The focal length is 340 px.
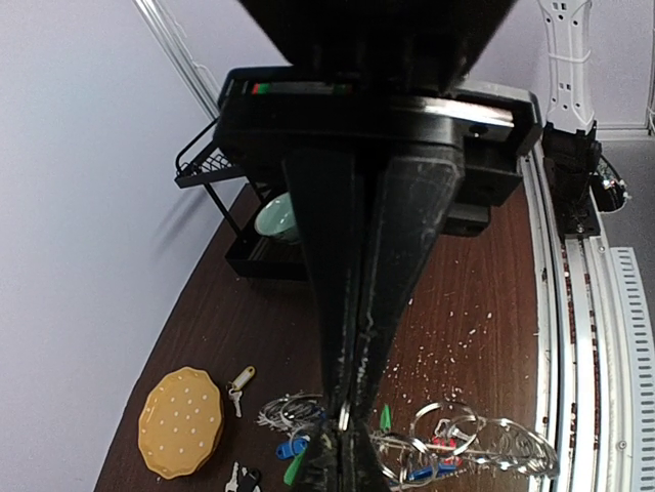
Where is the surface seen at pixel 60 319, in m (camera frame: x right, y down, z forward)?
(-0.495, 0.113, 0.472)

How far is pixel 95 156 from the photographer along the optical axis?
21.30 inches

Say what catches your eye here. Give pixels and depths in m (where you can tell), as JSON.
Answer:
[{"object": "orange dotted round plate", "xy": [182, 423], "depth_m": 0.481}, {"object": "keyring", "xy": [442, 443]}]

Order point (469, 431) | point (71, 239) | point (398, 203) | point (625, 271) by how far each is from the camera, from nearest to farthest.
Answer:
point (398, 203)
point (469, 431)
point (625, 271)
point (71, 239)

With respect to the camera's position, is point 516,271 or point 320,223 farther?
point 516,271

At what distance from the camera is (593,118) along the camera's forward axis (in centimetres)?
35.0

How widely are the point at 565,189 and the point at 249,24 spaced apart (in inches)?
27.41

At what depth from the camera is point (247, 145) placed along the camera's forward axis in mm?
93

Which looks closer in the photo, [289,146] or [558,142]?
[289,146]

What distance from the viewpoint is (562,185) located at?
1.483 ft

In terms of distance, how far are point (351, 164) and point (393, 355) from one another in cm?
40.1

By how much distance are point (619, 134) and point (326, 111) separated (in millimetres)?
747

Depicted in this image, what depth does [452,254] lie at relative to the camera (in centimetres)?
51.1

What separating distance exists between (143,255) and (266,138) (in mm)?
681

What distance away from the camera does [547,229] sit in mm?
471

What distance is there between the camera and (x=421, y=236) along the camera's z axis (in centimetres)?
8.3

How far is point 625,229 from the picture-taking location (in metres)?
0.40

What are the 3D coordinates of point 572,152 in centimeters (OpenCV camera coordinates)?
(32.1, -14.2, 38.1)
